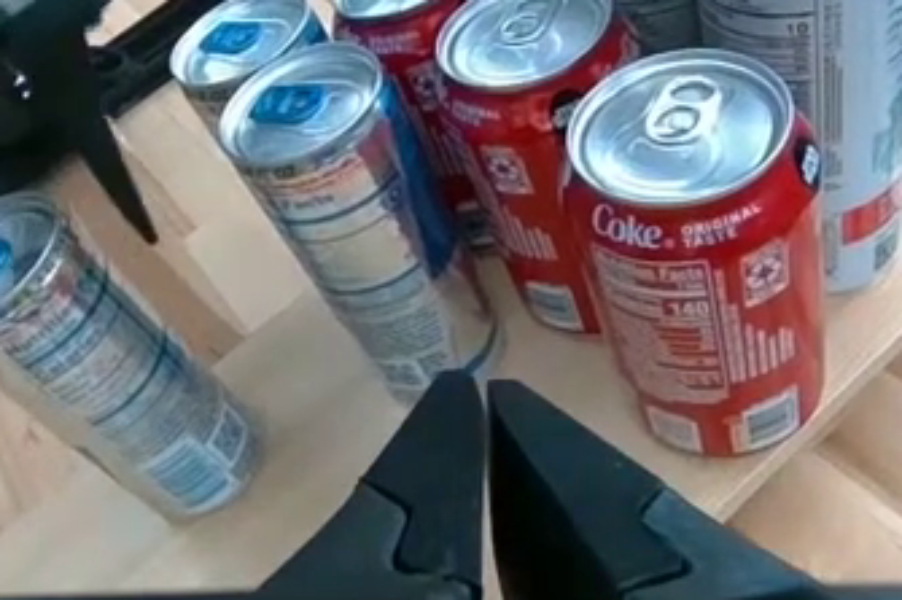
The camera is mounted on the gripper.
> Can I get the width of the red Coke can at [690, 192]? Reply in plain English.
The width across the red Coke can at [690, 192] works out to 0.06 m.
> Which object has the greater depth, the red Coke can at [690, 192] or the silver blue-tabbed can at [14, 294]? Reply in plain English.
Of the red Coke can at [690, 192] and the silver blue-tabbed can at [14, 294], the one sitting further away is the silver blue-tabbed can.
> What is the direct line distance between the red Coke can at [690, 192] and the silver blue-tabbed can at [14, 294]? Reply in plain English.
Measured in 3D, the distance from the red Coke can at [690, 192] to the silver blue-tabbed can at [14, 294] is 0.19 m.
